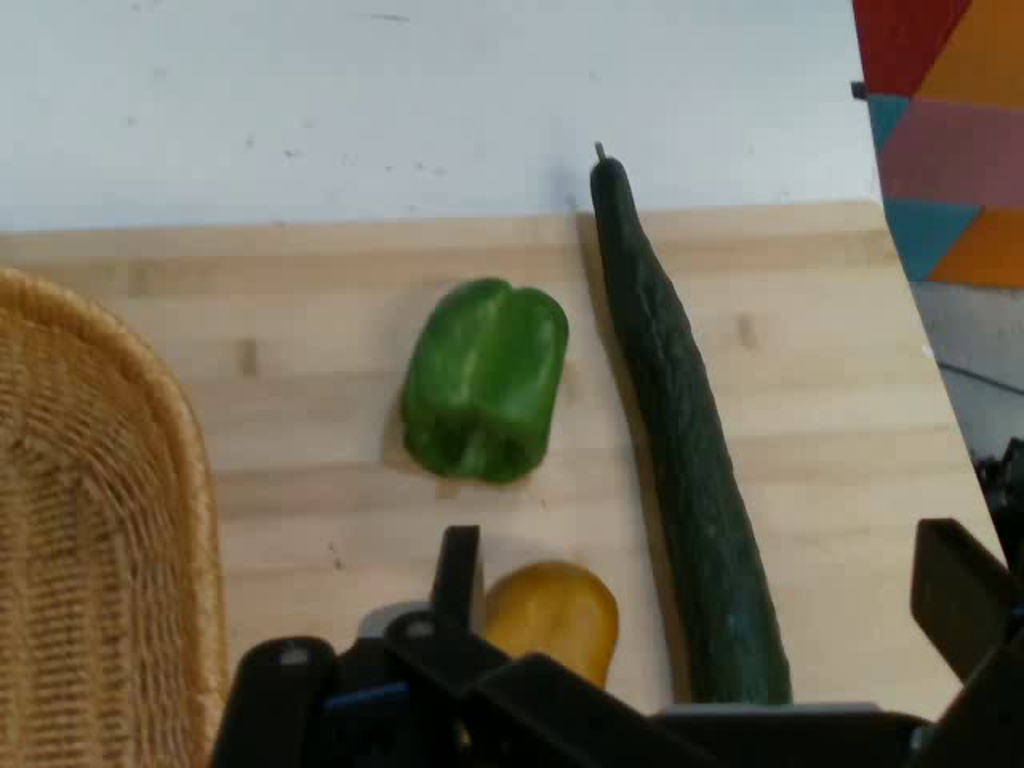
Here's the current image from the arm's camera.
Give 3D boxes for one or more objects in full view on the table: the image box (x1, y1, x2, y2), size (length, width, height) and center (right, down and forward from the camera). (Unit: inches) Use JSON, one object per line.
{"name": "dark green cucumber", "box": [590, 146, 792, 704], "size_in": [10.9, 1.4, 1.6], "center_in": [2.8, 0.4, 17.8]}
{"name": "green bell pepper", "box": [402, 278, 568, 483], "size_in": [3.0, 2.4, 2.6], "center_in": [-0.5, 0.2, 17.1]}

